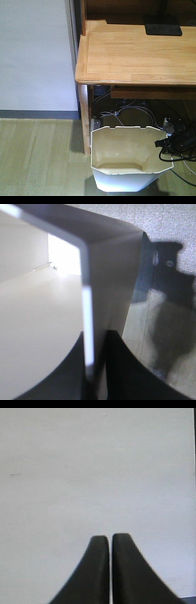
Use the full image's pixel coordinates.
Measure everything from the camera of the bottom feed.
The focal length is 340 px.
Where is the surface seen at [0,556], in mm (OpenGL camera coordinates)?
(-278, -142, -1013)

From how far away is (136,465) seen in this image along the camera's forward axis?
832 millimetres

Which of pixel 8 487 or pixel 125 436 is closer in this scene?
pixel 125 436

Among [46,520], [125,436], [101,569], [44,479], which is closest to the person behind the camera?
[101,569]

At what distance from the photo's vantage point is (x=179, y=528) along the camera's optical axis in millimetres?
946

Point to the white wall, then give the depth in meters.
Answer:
(32, 459), 0.829 meters

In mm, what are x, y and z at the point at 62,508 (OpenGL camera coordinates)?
(-94, -6, -912)

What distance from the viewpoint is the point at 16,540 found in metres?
0.979

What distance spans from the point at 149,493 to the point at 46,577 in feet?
1.375

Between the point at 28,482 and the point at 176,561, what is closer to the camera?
the point at 28,482

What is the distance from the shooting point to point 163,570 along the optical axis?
1042 mm

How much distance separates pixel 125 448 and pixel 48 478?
208mm

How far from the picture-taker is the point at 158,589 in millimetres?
84

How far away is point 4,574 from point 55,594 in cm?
17.0

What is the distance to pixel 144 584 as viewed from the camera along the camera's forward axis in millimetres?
86

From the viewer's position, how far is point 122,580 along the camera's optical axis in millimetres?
90

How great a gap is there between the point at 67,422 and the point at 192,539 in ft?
1.565

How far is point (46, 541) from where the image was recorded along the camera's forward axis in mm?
981
